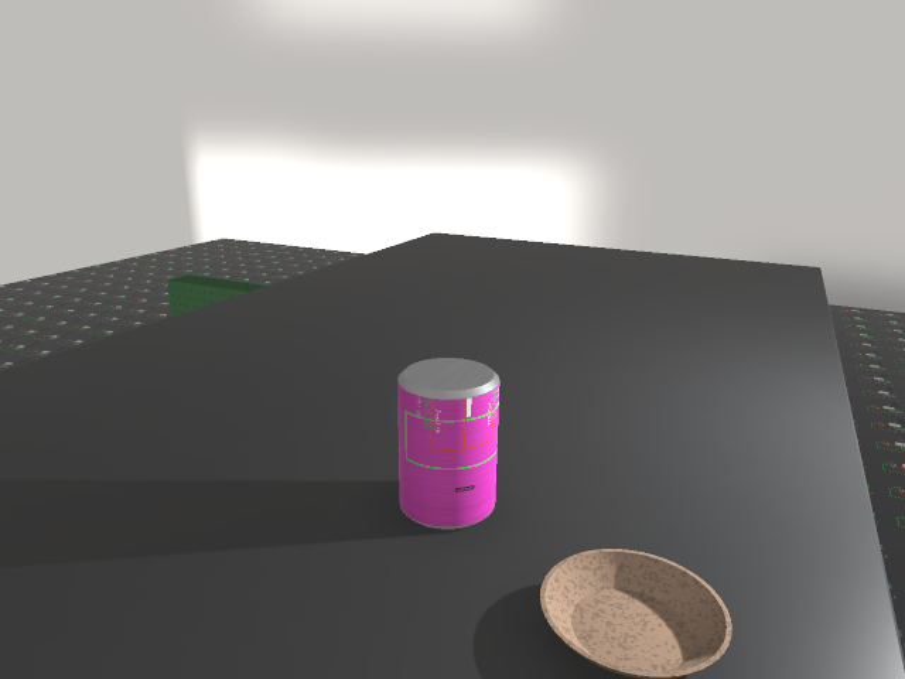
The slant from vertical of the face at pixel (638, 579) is 49°.
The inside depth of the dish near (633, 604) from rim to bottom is 1.6 centimetres.
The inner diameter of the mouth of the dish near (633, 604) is 10.2 centimetres.
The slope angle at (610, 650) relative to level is 0°.
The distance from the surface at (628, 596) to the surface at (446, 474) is 14.3 centimetres.
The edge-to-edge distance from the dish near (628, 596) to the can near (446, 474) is 8.3 centimetres.
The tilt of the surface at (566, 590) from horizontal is 43°.
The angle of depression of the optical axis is 18°.
